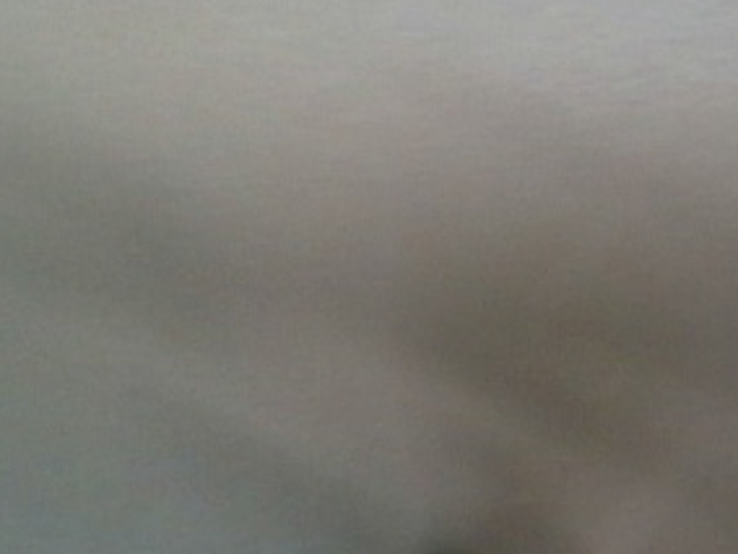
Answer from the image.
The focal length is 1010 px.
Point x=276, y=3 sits 13.6cm from the camera.
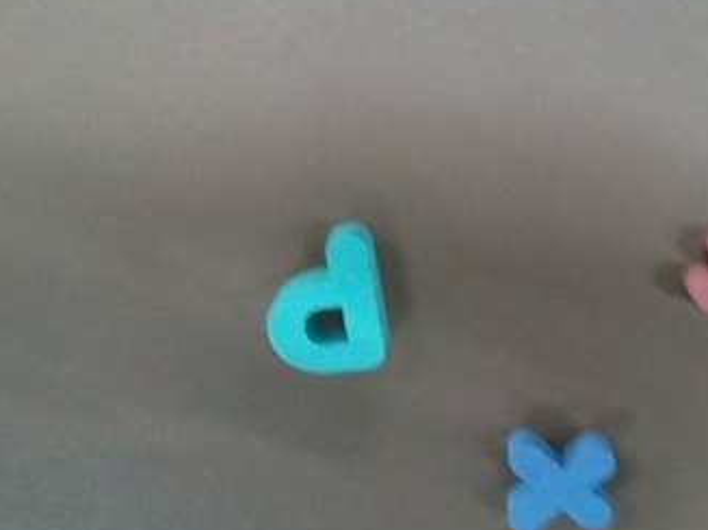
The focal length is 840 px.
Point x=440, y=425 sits 20.0cm from the camera.
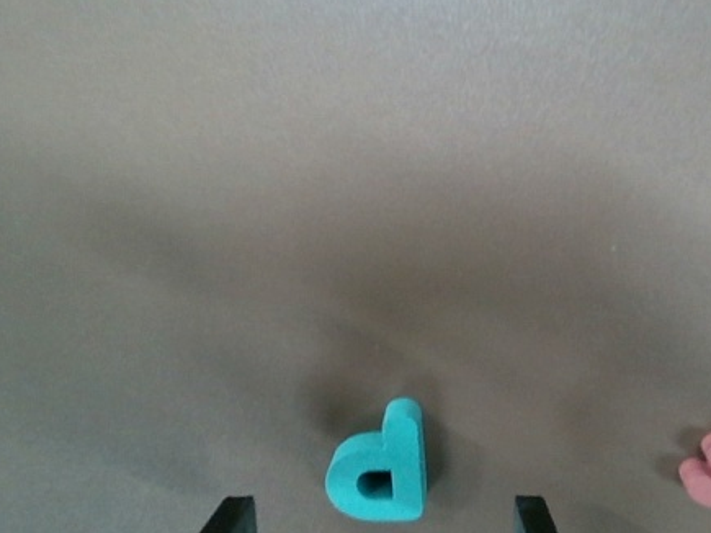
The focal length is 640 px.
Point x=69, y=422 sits 18.0cm from the camera.
